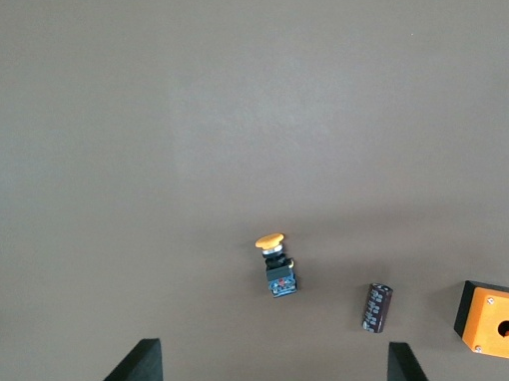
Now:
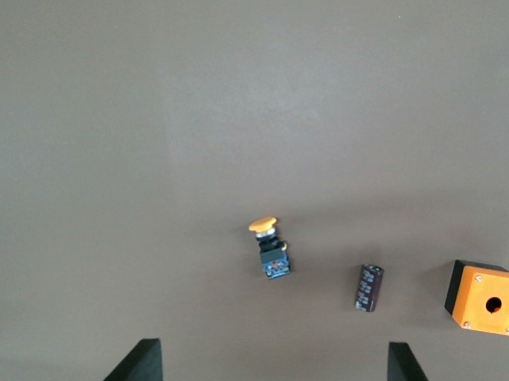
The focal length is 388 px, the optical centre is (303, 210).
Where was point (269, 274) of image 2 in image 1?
[276, 292]
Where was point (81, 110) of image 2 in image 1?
[89, 121]
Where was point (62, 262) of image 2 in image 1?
[63, 275]
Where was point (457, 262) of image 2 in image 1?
[468, 283]
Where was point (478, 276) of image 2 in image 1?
[490, 299]
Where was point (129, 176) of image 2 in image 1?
[135, 188]
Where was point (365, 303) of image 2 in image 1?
[373, 324]
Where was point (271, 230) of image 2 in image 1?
[279, 247]
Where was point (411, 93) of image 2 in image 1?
[423, 110]
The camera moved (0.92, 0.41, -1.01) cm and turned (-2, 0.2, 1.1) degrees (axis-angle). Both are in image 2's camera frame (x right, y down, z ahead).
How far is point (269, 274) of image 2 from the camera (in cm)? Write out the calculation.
Same point in image 1: (276, 292)
Lens distortion: small
With the camera's turn undone = (276, 292) rotated by (2, -0.2, -1.1) degrees = (276, 278)
Shift in x = 276 - 269 = 7 px, too small to triangulate
Depth by eye ≈ 52.9 cm
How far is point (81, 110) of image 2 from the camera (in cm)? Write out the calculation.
Same point in image 1: (89, 121)
Lens distortion: small
With the camera's turn undone = (89, 121) rotated by (2, -0.2, -1.1) degrees = (84, 111)
Shift in x = 84 - 81 = 3 px, too small to triangulate
Depth by eye ≈ 52.0 cm
